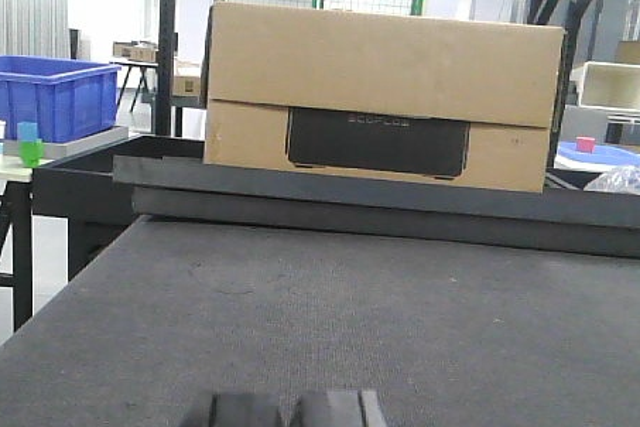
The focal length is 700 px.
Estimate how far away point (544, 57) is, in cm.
92.3
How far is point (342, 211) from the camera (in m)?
0.957
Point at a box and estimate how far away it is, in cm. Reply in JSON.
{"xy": [332, 92], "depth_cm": 94.1}
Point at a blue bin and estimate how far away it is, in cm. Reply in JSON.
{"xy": [61, 94], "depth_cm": 156.4}
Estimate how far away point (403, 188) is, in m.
0.937
